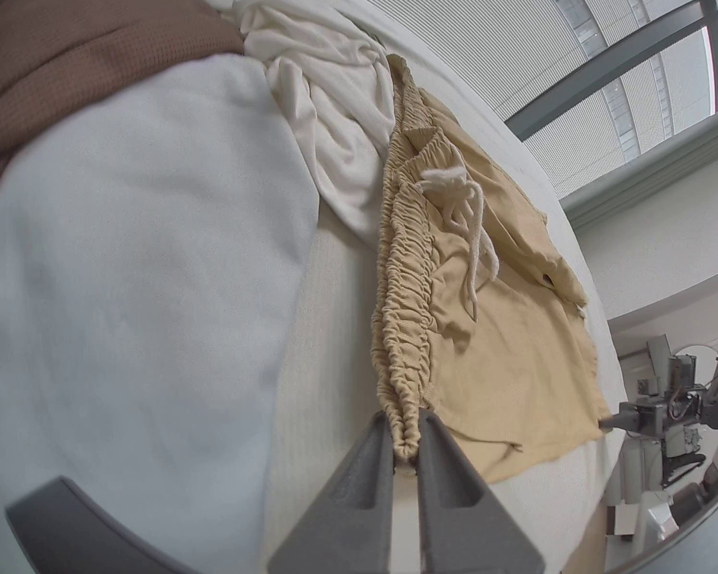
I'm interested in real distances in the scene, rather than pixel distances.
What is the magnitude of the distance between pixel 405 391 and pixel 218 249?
0.08 m

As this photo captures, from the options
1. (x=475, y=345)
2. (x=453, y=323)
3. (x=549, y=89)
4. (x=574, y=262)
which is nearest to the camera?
(x=453, y=323)

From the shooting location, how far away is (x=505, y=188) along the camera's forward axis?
183 millimetres

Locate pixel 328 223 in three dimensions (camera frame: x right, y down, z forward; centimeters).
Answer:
(-1.7, -3.4, 13.2)

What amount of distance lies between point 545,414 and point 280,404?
8.93 inches

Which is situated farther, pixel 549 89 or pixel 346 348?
pixel 549 89

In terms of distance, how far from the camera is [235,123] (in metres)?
0.09

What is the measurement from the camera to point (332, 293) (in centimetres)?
12.0

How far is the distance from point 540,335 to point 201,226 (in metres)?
0.29

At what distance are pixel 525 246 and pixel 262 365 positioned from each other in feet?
0.73

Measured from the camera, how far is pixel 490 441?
0.13m

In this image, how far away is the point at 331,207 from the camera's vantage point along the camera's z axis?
12.5 centimetres

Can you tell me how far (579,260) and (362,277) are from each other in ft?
3.19

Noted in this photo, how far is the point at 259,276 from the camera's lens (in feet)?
0.31

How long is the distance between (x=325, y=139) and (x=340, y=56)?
0.07 m

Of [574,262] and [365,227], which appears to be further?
[574,262]

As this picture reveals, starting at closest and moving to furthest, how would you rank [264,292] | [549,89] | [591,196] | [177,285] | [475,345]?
1. [177,285]
2. [264,292]
3. [475,345]
4. [549,89]
5. [591,196]

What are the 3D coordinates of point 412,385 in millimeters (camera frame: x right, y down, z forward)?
(18, 35, 83)

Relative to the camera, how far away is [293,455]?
7.9 centimetres

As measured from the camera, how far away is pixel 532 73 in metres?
0.79

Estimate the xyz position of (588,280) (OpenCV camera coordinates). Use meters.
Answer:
(0.827, -0.020, 0.670)

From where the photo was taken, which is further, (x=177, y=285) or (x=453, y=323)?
(x=453, y=323)

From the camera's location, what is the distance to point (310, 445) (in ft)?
0.28
